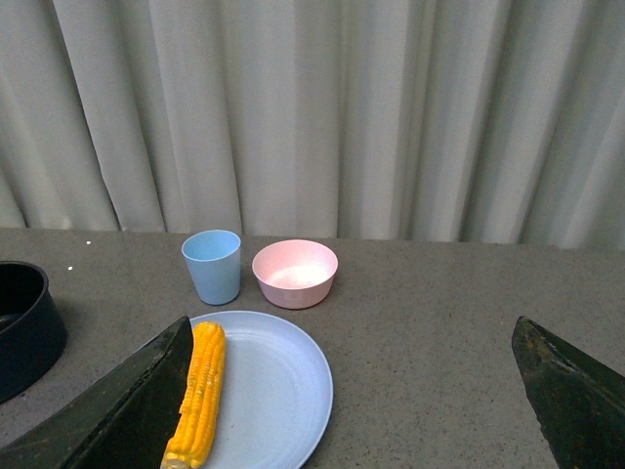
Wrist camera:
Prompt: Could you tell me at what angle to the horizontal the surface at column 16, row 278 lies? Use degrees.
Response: approximately 87°

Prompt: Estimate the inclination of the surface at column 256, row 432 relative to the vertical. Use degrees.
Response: approximately 90°

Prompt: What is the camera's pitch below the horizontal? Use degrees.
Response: approximately 30°

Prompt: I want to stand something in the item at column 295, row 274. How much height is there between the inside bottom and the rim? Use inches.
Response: approximately 1.6 inches

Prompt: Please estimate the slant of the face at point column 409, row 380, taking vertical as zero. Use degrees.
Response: approximately 90°

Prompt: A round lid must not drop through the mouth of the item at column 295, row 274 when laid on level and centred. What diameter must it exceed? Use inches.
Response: approximately 4.4 inches

